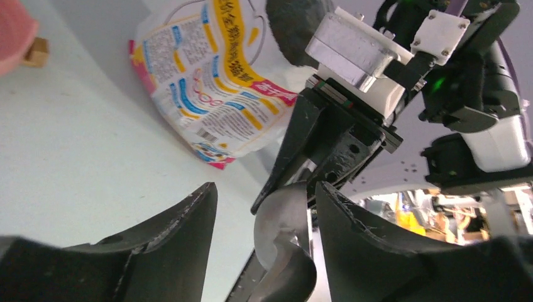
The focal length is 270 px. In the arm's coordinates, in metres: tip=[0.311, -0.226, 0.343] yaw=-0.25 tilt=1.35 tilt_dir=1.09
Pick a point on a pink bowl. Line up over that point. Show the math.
Pink bowl: at (19, 26)
Where the gripper would land: (92, 229)
Error right in the picture ≈ -0.140 m
Error up in the picture ≈ 0.225 m
Picture right, in the arm's axes = (cos(yaw), sin(yaw)) = (cos(-0.25), sin(-0.25)) = (0.969, -0.247)
Picture up, in the arm's axes = (-sin(yaw), cos(yaw)) = (0.247, 0.969)
Move = error right × picture right + error up × picture up = -0.140 × (0.969, -0.247) + 0.225 × (0.247, 0.969) = (-0.080, 0.253) m
New position = tip + move = (0.311, -0.226) + (-0.080, 0.253) = (0.231, 0.027) m
Distance to move = √((-0.080)² + 0.253²) = 0.265 m
Lined up before moving (within 0.02 m)? 0.265 ≥ 0.02, so no
